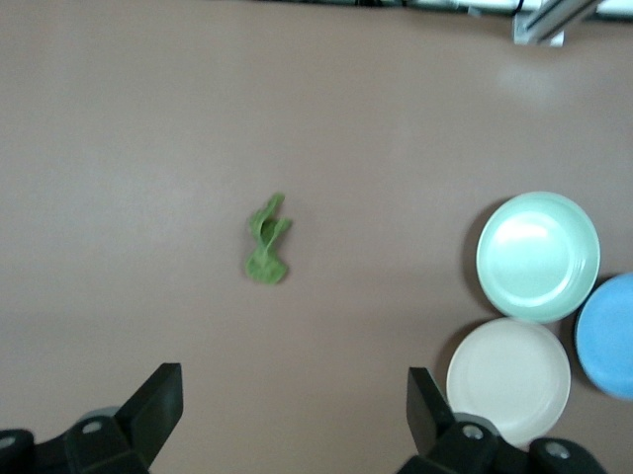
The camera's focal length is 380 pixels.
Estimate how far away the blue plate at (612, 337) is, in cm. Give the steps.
Physical span ≈ 17.0 cm
Edges: (603, 282), (603, 391)
Span in pixels = 391 - 282 = 109 px
Distance = focal length × physical span / span in pixels = 380 × 17.0 / 109 = 59.3 cm
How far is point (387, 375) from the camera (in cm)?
60.1
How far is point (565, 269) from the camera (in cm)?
60.2
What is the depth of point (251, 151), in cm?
58.0
